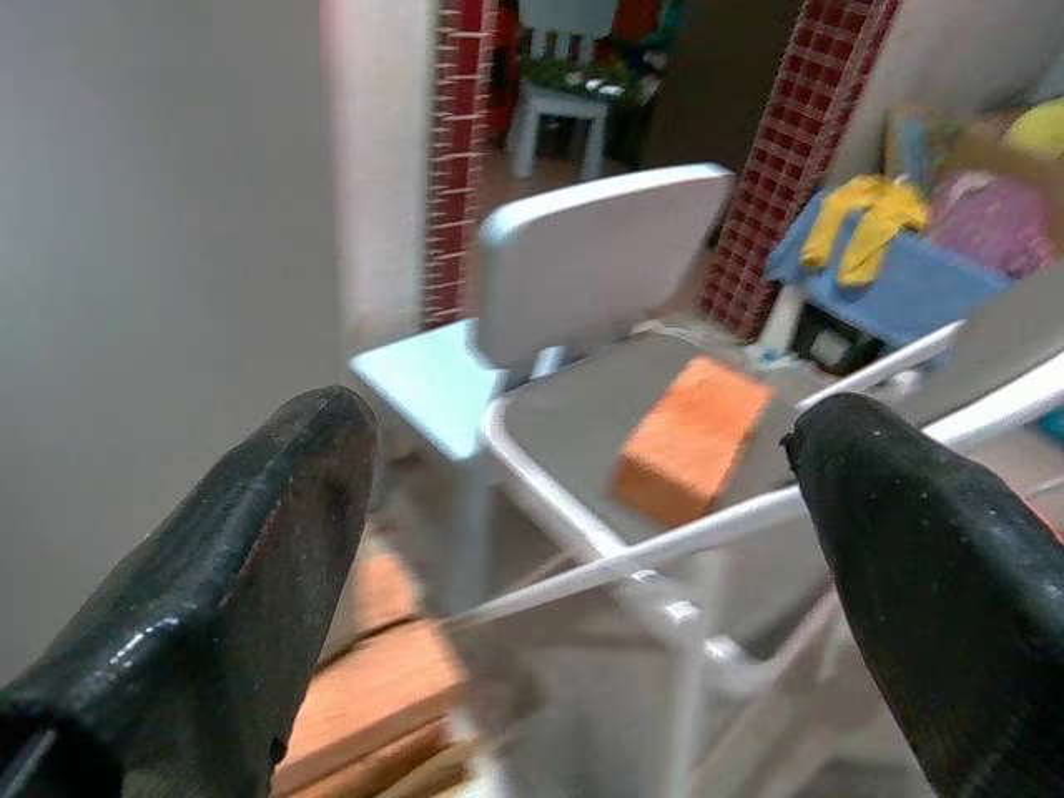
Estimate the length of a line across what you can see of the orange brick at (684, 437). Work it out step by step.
Actual span: about 9.6 cm
Edge pixels: (646, 417), (733, 464)
Span in pixels = sqrt((733 - 646)^2 + (464 - 417)^2) = 99 px
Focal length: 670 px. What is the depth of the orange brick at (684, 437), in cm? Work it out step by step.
Distance from the camera = focal length * actual span / span in pixels = 670 * 9.6 / 99 = 65.0 cm
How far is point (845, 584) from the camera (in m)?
0.09
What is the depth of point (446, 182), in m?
0.93
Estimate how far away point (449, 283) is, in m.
1.03
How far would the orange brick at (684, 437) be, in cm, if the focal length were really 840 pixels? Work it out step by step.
Distance from the camera = focal length * actual span / span in pixels = 840 * 9.6 / 99 = 81.5 cm
